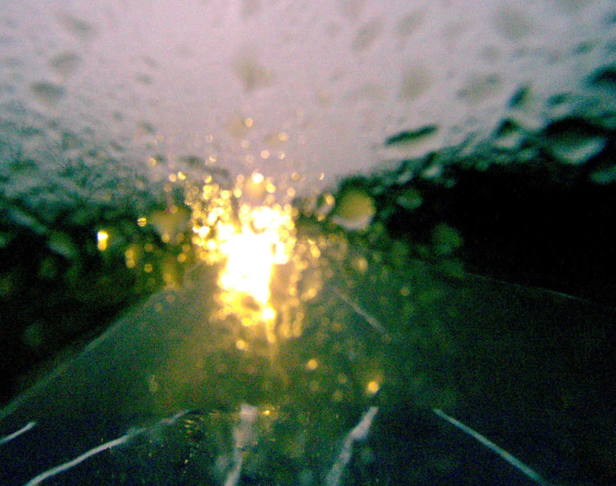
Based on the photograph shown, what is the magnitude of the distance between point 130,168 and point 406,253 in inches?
2420

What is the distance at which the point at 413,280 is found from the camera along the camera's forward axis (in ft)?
33.8

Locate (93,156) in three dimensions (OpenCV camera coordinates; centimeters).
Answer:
(-3706, -1484, 5739)

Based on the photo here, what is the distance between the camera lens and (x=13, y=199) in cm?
1610

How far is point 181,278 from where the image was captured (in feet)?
35.6

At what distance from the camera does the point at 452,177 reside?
2087cm

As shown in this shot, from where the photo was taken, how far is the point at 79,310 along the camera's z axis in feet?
21.2

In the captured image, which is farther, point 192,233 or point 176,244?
point 192,233

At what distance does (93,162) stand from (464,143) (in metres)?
54.7

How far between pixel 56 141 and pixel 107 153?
26.3ft

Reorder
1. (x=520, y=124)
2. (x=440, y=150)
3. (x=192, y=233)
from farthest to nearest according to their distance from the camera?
(x=192, y=233)
(x=440, y=150)
(x=520, y=124)

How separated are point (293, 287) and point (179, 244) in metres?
19.0

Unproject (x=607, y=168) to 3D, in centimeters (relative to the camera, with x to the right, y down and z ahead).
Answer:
(887, -230, 1255)

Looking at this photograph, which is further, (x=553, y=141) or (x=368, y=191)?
(x=368, y=191)

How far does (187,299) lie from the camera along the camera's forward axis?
25.4ft

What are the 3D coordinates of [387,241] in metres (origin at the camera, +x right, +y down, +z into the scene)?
(4.81, -0.10, 24.38)

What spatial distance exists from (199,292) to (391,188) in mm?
23857

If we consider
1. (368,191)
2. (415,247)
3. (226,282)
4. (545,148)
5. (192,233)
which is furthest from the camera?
(368,191)

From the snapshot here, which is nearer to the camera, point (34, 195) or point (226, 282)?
point (226, 282)

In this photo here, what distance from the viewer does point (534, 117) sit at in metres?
17.1

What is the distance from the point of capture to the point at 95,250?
15491 millimetres

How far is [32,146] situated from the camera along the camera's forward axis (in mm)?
47538

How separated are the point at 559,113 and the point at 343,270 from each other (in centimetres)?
905
